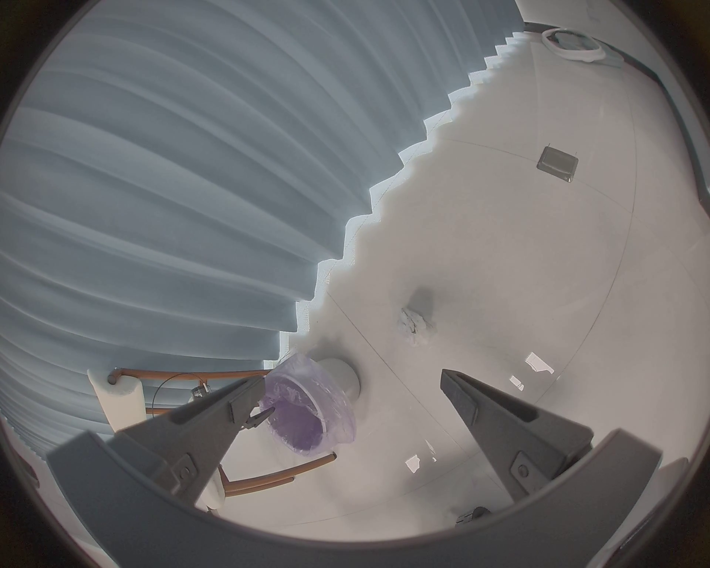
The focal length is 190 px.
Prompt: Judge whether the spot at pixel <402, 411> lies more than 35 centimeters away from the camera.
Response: yes

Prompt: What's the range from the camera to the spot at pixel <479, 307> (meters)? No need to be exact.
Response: 0.42 meters

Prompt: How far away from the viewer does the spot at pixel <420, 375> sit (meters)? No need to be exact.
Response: 0.48 meters

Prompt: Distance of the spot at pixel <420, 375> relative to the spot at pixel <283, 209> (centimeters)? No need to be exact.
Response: 61 centimeters

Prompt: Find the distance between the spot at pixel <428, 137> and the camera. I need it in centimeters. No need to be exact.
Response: 61 centimeters

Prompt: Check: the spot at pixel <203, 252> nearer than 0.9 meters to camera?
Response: yes

